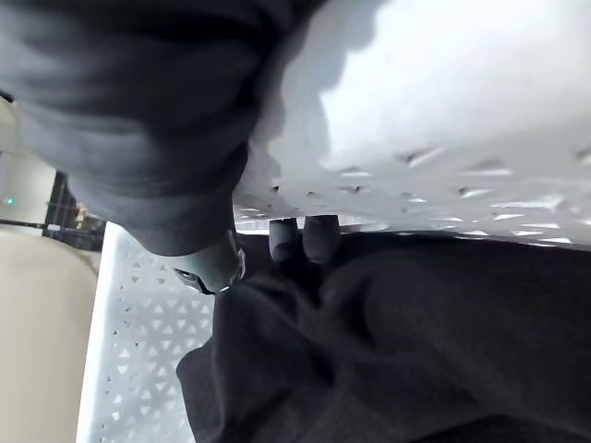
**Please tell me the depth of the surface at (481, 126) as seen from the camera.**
2.2 inches

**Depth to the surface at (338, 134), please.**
2.4 inches

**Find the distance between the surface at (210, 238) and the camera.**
3.5 inches

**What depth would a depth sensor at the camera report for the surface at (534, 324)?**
3.7 inches

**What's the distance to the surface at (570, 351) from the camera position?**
3.0 inches

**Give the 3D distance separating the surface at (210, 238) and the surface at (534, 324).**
4.4 inches

